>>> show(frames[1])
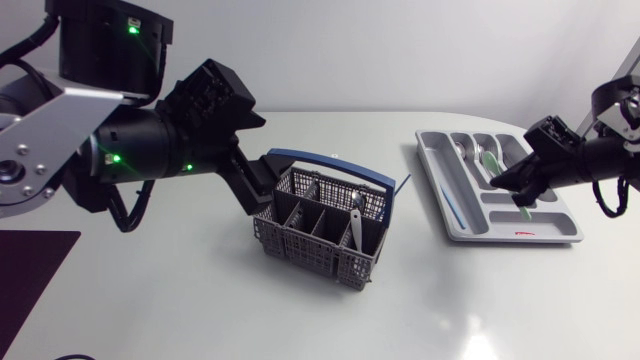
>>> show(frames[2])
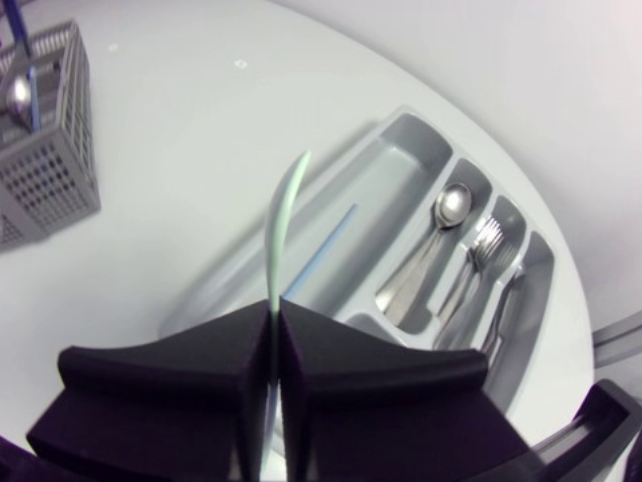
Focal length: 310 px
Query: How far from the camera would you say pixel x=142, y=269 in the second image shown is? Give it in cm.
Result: 22.7 cm
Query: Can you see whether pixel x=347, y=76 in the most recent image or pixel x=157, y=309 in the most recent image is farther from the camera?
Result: pixel x=347, y=76 in the most recent image
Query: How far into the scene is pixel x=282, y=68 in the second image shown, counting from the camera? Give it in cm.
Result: 39.9 cm
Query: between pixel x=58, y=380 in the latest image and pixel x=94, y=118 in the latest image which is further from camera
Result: pixel x=94, y=118 in the latest image
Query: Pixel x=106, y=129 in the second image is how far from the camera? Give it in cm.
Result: 27.3 cm
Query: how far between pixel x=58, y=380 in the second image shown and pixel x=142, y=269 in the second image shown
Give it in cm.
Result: 13.1 cm
